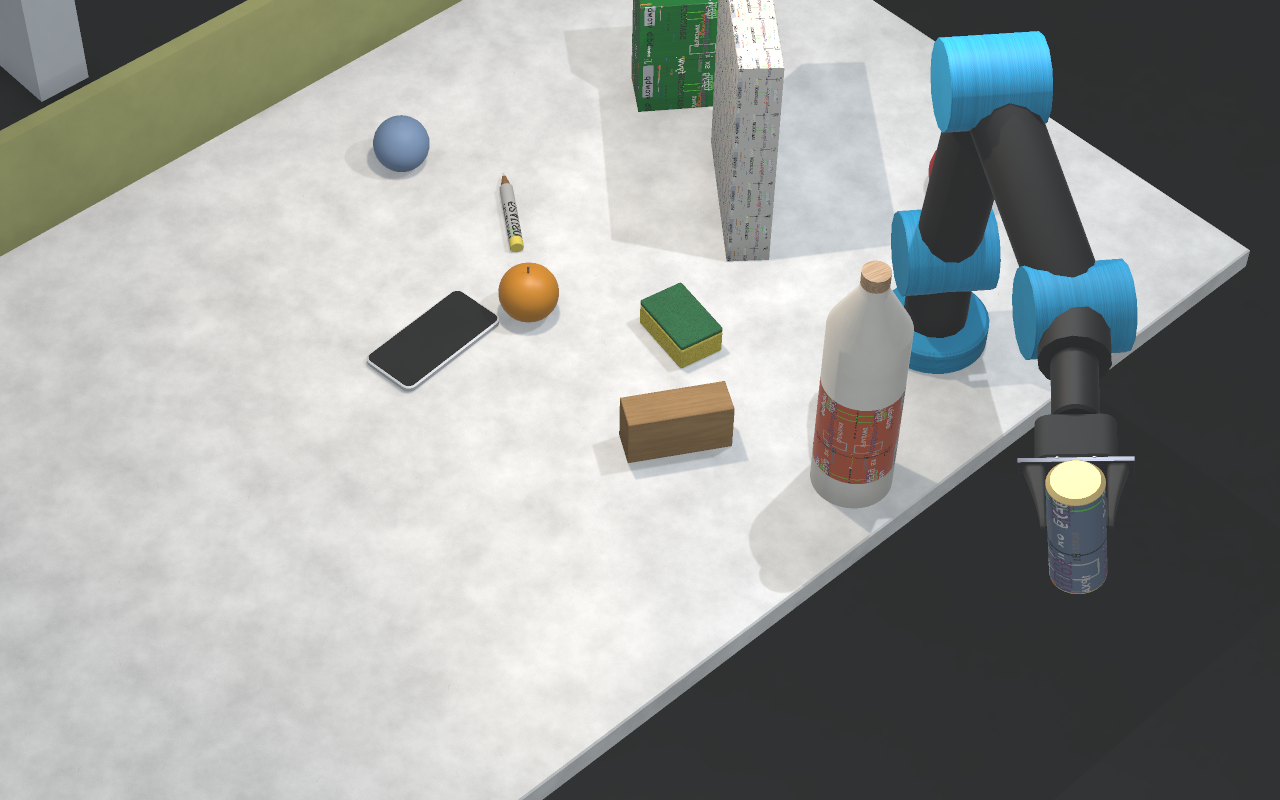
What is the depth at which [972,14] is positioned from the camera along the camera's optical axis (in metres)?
4.314

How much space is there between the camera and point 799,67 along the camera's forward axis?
3.177 metres

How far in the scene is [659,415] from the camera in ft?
8.875

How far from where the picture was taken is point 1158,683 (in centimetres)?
339.8

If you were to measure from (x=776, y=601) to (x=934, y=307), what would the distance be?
39.5 cm

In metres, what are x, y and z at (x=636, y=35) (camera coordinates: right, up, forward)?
(-0.004, 0.436, 3.064)

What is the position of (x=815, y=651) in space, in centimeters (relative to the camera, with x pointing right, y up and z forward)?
(23.5, -33.6, 342.2)

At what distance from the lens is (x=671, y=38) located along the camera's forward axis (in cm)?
303.5

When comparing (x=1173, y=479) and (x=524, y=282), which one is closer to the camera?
(x=524, y=282)

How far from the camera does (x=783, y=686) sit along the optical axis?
3383 millimetres

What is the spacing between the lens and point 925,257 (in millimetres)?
2726

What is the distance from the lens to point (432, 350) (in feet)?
9.299

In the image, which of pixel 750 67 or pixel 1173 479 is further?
pixel 1173 479

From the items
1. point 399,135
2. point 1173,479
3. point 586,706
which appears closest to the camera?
point 586,706

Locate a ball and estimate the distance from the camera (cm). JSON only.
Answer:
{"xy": [401, 143], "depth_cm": 298.8}

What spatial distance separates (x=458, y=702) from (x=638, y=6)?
3.026ft

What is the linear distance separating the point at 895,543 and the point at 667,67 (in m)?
0.831

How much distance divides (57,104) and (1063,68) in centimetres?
192.3

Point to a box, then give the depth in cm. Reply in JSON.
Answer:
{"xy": [746, 124], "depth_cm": 279.1}
